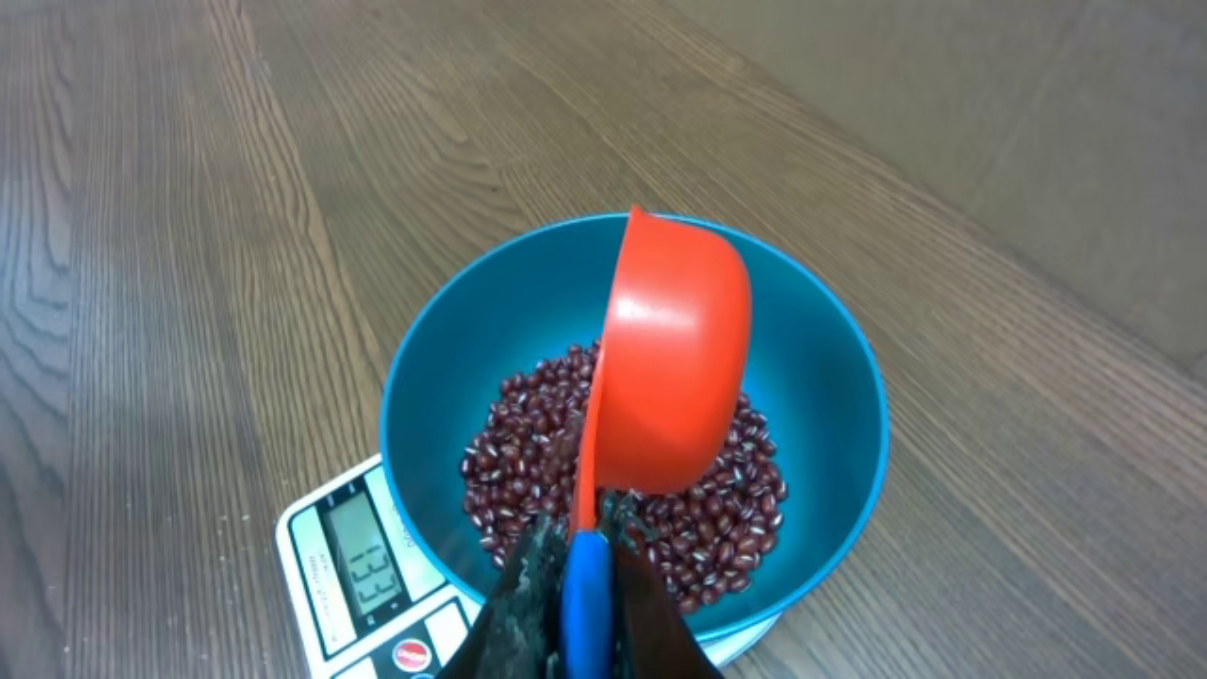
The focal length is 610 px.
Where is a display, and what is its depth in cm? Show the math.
Location: (366, 563)
Edge pixels: (342, 561), (385, 546)
Size in pixels = sqrt((385 - 342)**2 + (561 - 546)**2) = 46 px
Physical size ~ 2.0 cm
Distance = focal length * physical size / size in pixels = 610 * 2.0 / 46 = 26.5 cm
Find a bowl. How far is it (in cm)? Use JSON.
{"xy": [517, 308], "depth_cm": 27.0}
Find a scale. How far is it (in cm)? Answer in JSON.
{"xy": [383, 613], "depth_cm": 24.6}
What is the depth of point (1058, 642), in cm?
24.5
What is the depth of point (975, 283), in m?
0.367
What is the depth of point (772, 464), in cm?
24.7
